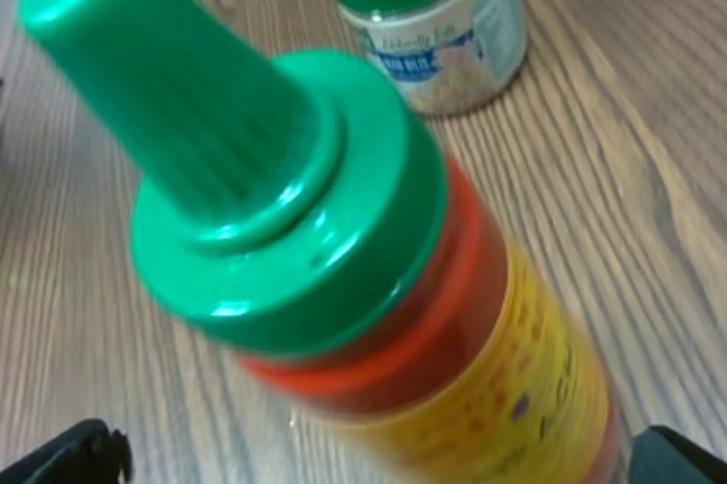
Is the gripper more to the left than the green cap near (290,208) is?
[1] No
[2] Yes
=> [1]
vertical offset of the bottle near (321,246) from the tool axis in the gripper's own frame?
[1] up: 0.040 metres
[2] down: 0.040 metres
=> [1]
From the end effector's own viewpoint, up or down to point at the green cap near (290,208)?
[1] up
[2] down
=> [1]
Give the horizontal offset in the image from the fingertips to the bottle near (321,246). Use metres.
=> left: 0.007 metres
